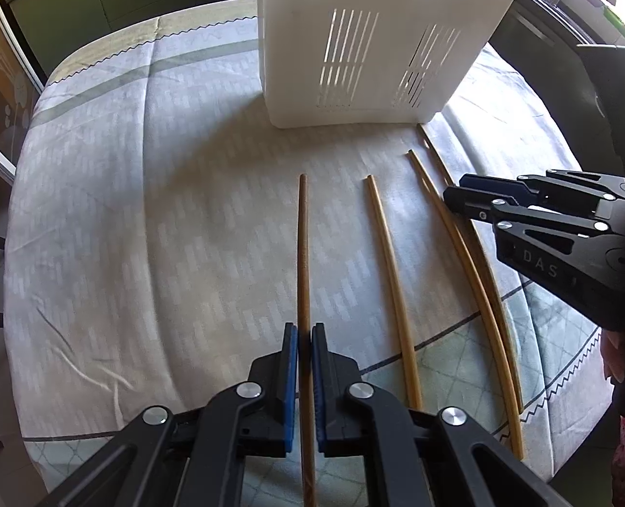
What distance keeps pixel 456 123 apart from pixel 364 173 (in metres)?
0.116

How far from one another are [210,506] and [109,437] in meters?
0.140

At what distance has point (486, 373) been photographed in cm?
15.8

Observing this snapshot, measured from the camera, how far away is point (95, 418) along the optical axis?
0.394ft

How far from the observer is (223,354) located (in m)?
0.145

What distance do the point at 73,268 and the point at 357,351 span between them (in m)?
0.184

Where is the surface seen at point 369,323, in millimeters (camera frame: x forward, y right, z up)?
(160, 32, -39)

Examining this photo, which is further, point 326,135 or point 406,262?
point 326,135

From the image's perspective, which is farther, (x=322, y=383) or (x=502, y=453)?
(x=322, y=383)

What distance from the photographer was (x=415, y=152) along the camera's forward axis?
20.4 cm

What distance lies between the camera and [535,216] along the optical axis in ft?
0.394

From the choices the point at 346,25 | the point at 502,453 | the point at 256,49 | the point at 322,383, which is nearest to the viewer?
the point at 502,453

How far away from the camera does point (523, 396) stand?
0.508 ft

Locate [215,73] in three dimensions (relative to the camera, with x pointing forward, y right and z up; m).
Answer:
(0.210, -0.081, 0.154)

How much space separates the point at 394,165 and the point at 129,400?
22.5 cm

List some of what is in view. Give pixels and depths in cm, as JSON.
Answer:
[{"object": "lighter chopstick", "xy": [390, 272], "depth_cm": 16.8}, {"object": "round table", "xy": [121, 195], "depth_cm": 16.6}, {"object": "white slotted utensil holder", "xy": [383, 36], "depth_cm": 12.6}]

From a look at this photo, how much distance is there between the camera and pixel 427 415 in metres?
0.073

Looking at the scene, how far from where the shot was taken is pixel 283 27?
0.114 metres
